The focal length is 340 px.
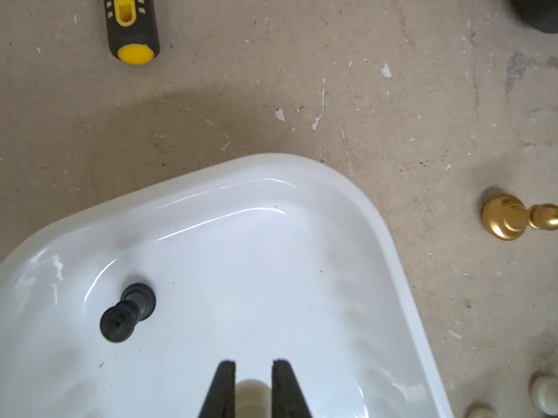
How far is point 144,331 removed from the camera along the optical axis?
0.599ft

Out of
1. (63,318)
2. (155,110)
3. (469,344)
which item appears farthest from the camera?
(469,344)

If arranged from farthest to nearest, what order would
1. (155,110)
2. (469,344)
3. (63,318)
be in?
(469,344) → (155,110) → (63,318)

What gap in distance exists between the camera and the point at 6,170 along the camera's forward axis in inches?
7.02

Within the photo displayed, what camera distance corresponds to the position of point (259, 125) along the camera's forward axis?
199 mm

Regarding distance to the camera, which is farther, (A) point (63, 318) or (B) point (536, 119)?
(B) point (536, 119)

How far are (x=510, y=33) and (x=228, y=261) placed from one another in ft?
0.736

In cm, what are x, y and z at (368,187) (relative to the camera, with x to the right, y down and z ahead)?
(5.2, -1.2, 20.7)

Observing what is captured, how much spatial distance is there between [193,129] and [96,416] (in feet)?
0.492

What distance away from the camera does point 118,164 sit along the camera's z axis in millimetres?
186

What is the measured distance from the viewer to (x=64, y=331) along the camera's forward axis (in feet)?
0.551

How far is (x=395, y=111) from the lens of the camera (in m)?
0.212

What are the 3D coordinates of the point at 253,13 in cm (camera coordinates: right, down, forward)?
(-1.6, -11.2, 20.2)

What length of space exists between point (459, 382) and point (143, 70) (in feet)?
0.818

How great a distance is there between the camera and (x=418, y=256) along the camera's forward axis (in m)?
0.210

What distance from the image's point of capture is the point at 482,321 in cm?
21.5

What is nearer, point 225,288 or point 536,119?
point 225,288

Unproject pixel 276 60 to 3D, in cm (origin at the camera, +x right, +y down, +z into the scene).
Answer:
(-0.2, -8.4, 20.2)

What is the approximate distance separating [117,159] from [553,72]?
27.6cm

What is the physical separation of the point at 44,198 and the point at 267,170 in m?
0.134

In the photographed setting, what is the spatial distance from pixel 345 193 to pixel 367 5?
14.1 centimetres

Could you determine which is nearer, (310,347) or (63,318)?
(63,318)

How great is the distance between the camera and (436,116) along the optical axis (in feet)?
0.708
